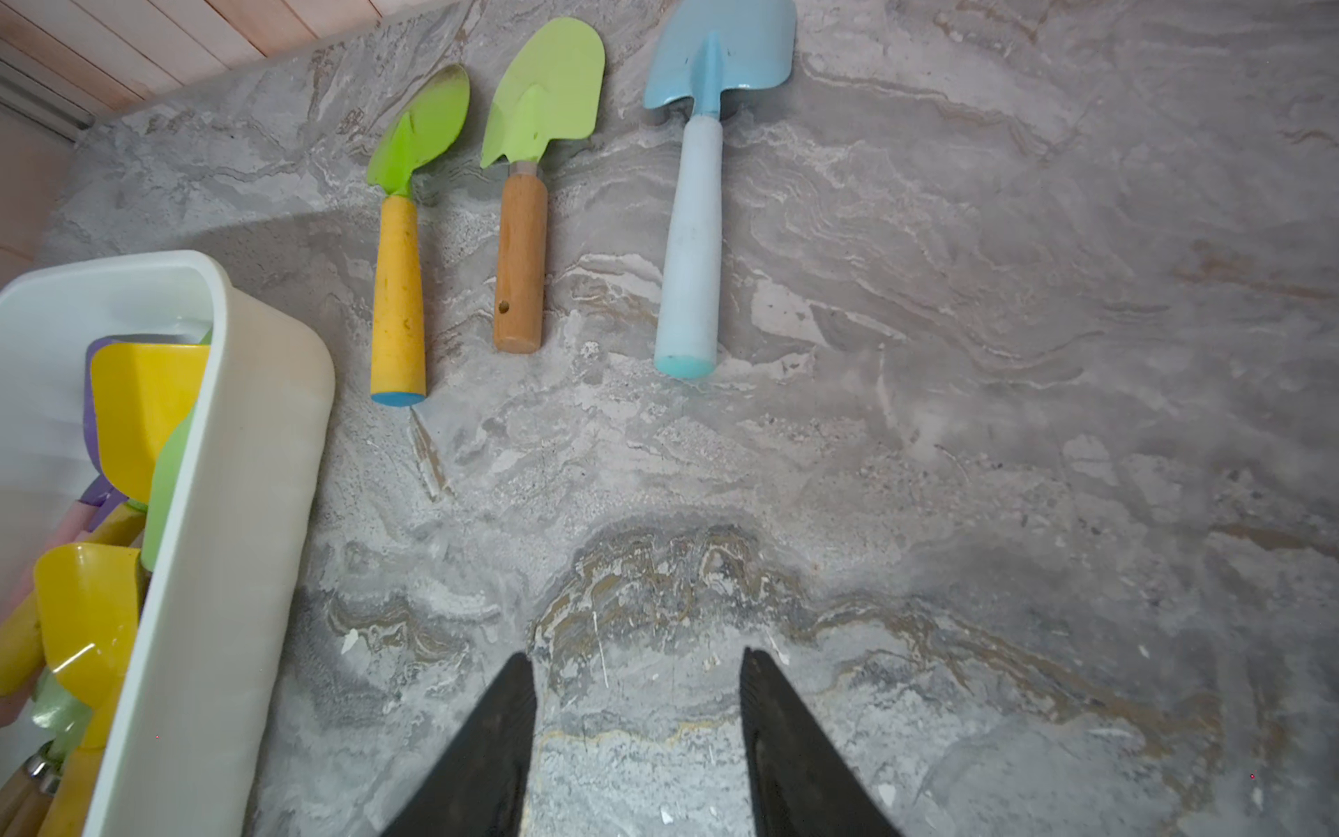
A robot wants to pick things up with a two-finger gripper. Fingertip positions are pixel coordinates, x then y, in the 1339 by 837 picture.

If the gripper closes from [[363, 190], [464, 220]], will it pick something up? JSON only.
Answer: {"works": true}

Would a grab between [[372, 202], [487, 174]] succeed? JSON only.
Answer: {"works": true}

